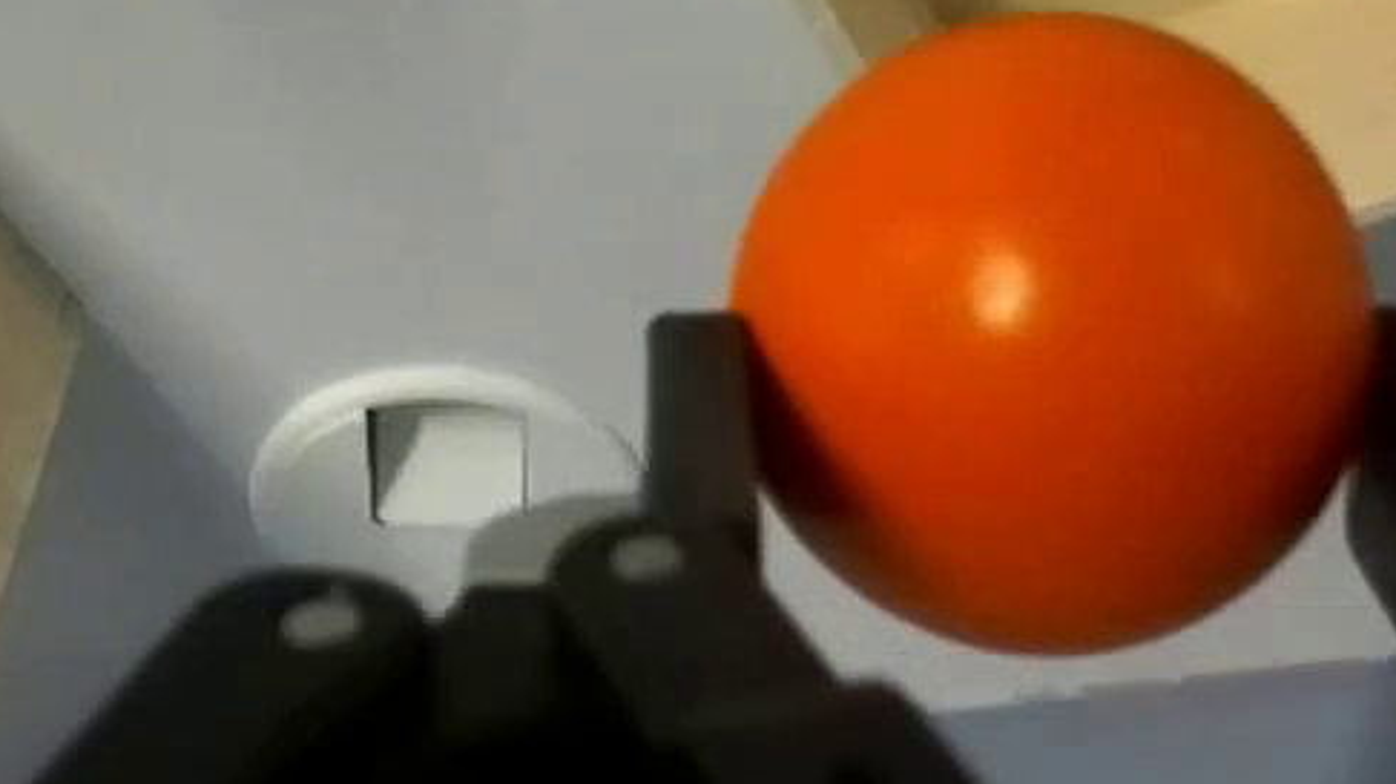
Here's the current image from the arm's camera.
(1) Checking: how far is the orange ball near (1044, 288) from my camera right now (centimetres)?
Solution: 15.1 centimetres
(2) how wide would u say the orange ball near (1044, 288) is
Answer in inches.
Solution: 1.9 inches
